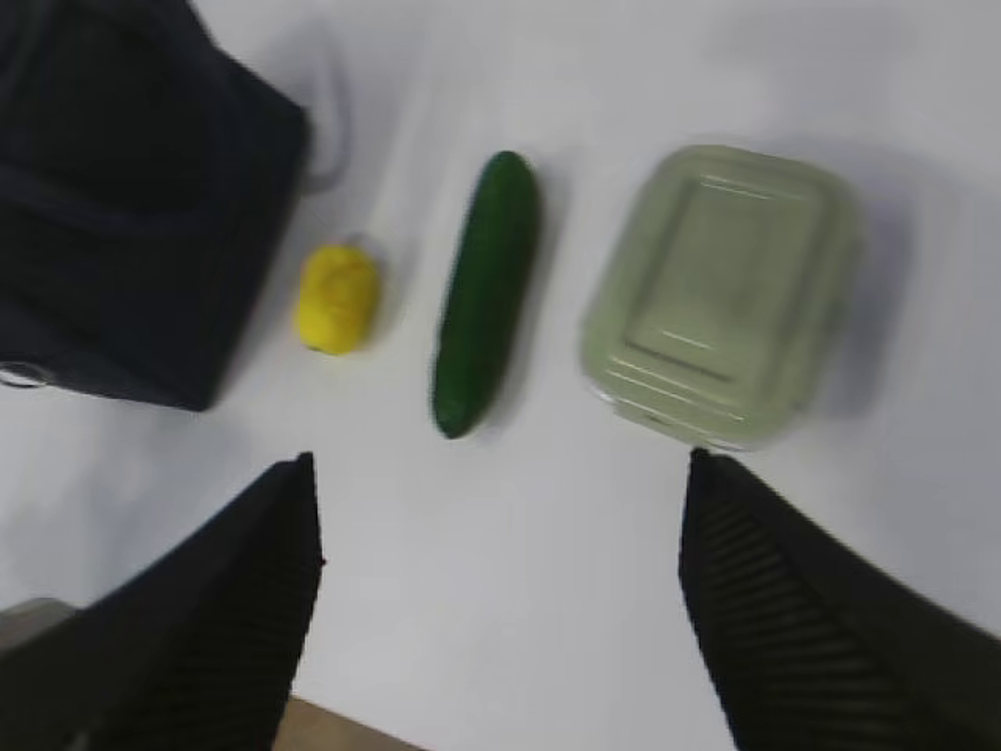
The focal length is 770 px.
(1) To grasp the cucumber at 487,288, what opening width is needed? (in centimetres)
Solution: 4.5 centimetres
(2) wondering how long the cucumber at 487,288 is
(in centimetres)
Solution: 16.8 centimetres
